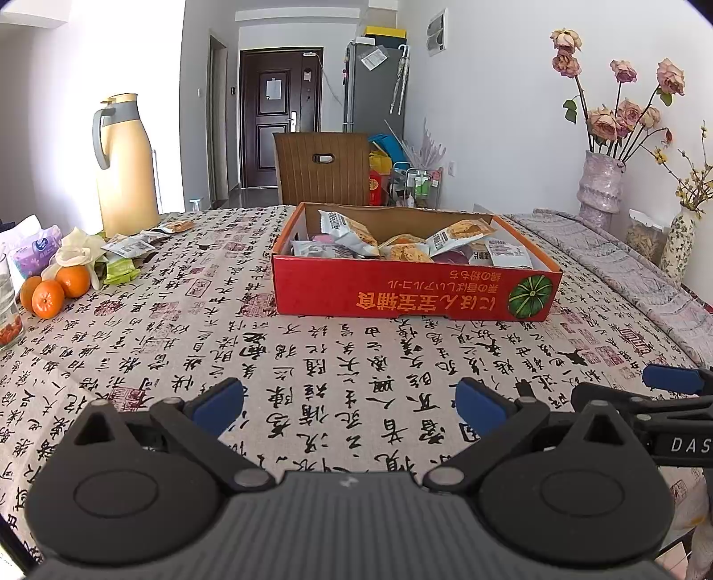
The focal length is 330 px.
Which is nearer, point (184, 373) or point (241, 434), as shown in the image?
point (241, 434)

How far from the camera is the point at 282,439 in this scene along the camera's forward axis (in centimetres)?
21.5

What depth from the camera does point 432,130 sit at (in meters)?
2.135

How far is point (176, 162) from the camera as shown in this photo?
230.6 centimetres

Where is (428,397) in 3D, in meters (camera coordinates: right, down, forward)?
(0.062, 0.079, 0.255)

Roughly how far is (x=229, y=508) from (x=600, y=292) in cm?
58.8

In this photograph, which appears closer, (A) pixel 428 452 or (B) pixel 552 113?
(A) pixel 428 452

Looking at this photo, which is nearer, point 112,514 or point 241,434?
point 112,514

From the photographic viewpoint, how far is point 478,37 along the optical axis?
1.279 metres

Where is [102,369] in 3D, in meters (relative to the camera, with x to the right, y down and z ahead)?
(-0.238, 0.068, 0.251)

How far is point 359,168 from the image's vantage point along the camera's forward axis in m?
1.266

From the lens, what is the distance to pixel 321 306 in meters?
0.345

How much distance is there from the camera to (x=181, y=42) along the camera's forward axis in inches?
70.78

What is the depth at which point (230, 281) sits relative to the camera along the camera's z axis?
1.363 ft

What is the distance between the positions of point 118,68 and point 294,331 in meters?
3.057

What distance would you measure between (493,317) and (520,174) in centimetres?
116.1

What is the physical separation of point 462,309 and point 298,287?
17.6cm
